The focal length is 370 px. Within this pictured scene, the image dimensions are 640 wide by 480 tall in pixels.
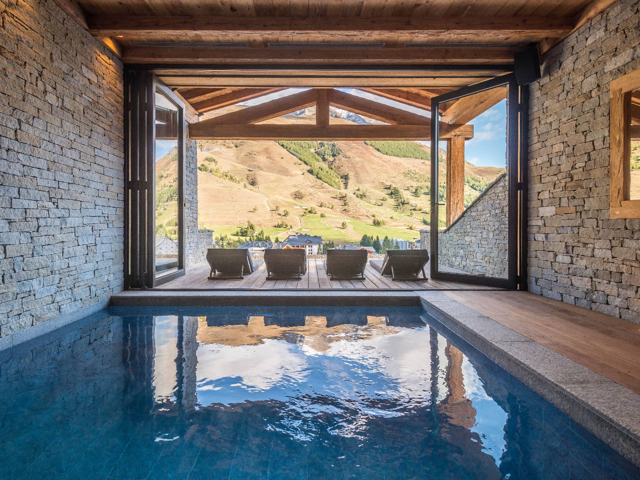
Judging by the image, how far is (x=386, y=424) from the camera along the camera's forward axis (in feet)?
6.48

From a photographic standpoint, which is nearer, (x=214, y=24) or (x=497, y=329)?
(x=497, y=329)

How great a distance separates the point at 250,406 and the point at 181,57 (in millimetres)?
4280

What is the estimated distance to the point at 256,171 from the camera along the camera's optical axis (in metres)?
24.1

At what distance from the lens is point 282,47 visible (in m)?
4.58

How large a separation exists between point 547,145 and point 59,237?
17.9 feet

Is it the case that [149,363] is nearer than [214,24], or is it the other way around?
[149,363]

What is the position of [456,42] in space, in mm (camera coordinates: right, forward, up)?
(1676, 4564, 2418)

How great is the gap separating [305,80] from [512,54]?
2.68 meters

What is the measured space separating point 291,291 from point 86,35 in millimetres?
3666

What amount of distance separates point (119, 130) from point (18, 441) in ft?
13.0

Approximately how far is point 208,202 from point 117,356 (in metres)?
18.5

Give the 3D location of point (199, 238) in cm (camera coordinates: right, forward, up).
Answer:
(-269, 818, 4)

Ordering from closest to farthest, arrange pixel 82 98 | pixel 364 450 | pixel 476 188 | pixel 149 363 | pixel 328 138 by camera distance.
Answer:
pixel 364 450, pixel 149 363, pixel 82 98, pixel 476 188, pixel 328 138

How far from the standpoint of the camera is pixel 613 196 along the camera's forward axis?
3499 millimetres

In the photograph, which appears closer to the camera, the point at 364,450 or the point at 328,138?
the point at 364,450

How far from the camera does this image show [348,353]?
3017mm

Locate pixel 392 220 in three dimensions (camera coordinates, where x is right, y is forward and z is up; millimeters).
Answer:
(4430, 22791, 1181)

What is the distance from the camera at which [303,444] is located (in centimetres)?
180

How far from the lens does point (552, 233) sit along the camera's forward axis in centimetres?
438

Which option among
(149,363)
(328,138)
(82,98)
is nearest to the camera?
(149,363)

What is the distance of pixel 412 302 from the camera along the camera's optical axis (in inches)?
180

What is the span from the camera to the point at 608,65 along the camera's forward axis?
11.7 feet
